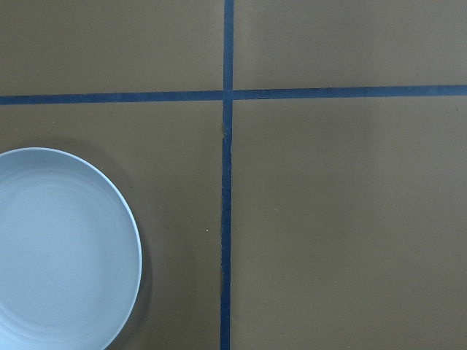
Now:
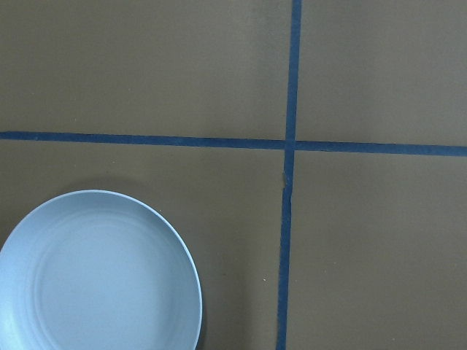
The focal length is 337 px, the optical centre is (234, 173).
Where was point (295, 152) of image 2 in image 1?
[233, 101]
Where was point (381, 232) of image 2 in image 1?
[321, 177]
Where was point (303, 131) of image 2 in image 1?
[240, 80]
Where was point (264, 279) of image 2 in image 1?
[207, 230]
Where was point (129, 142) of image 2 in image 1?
[68, 101]
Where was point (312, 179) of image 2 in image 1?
[251, 127]
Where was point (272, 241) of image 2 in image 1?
[214, 192]
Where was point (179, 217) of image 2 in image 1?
[121, 174]
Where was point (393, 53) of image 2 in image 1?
out of view
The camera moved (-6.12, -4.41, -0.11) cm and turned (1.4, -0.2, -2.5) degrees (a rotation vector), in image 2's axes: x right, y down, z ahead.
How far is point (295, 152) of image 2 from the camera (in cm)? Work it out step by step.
In image 1: (233, 101)
Lens distortion: small
Corrected for the turn = (233, 101) rotated by (-1.4, 0.2, 2.5) degrees = (237, 110)
Disparity in x = 237 - 295 = -58 px
Pixels from centre = 237 - 234 = 3 px
Depth = (focal length · move right - pixels from centre · move ahead) / disparity = (337 · (-6.12) - 3 · (-0.11)) / (-58) = (-2062.44 - (-0.33)) / (-58) = -2062.11 / (-58) = 35.6 cm
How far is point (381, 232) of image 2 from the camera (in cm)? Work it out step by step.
In image 1: (321, 177)
Lens distortion: small
Corrected for the turn = (321, 177) rotated by (-1.4, 0.2, 2.5) degrees = (322, 189)
Disparity in x = 322 - 381 = -59 px
Pixels from centre = 322 - 234 = 88 px
Depth = (focal length · move right - pixels from centre · move ahead) / disparity = (337 · (-6.12) - 88 · (-0.11)) / (-59) = (-2062.44 - (-9.68)) / (-59) = -2052.76 / (-59) = 34.8 cm
